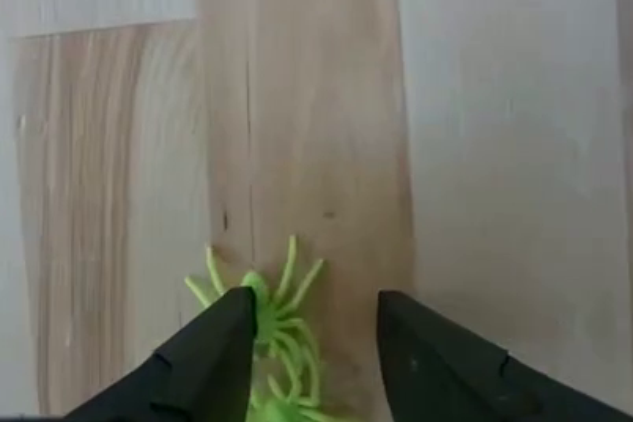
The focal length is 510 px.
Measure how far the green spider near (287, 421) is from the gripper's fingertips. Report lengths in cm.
2.5 cm
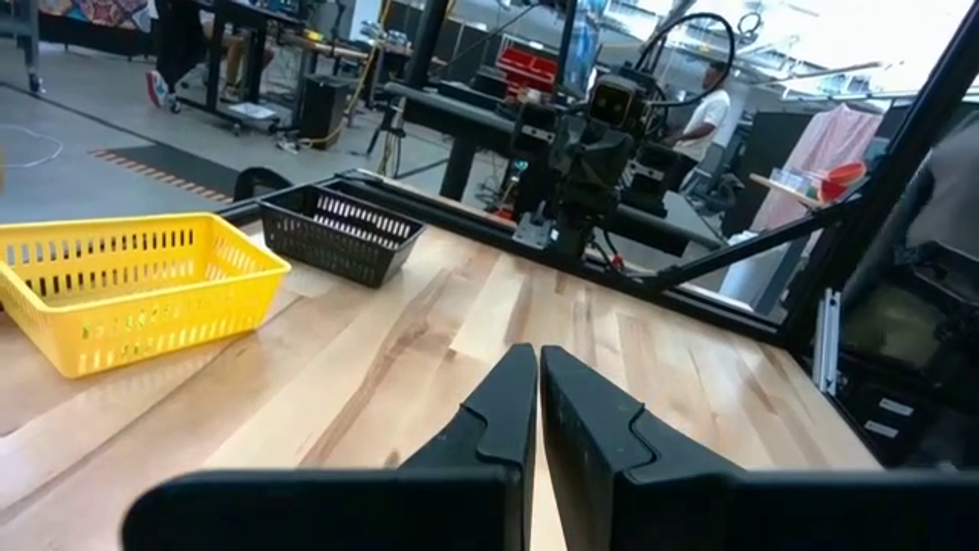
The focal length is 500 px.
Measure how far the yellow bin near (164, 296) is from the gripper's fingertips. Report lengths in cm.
28.4 cm
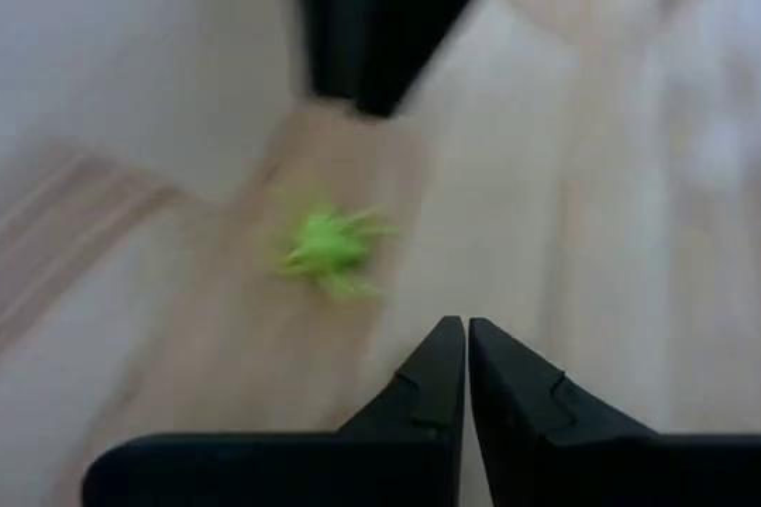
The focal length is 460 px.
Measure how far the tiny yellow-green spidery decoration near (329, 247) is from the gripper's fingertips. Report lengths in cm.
4.0 cm
